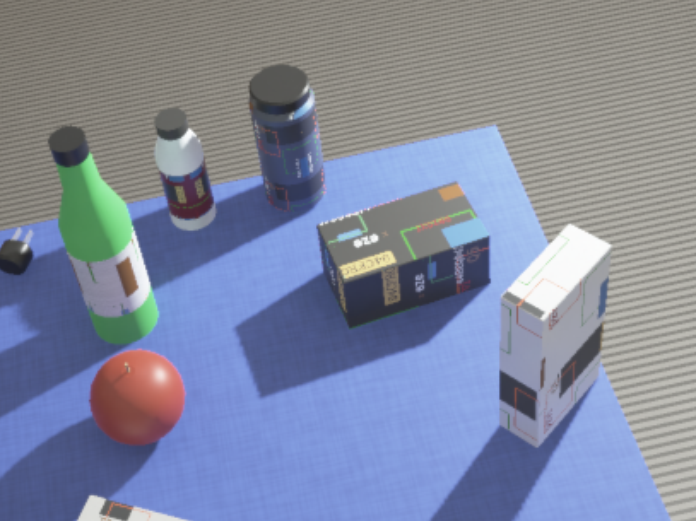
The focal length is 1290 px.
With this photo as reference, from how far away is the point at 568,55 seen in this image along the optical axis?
2.779 m

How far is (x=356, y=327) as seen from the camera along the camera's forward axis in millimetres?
1164

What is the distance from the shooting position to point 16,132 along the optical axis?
276.7cm

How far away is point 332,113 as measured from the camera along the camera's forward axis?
107.15 inches

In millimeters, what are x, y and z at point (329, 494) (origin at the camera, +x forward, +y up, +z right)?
(1055, -189, -15)

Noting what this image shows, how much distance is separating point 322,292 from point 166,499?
0.245 m

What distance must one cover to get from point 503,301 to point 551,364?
0.076m

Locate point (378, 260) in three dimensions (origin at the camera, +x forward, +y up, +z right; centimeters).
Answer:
(112.7, 0.0, 2.7)

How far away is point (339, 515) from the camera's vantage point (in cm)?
104.3

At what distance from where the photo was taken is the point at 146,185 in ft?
8.619

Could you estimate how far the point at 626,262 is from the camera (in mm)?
2394

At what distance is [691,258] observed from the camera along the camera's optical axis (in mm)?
2387

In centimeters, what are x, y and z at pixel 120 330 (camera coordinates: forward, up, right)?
(115.8, -6.3, -20.4)

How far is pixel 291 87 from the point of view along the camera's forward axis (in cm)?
116.5
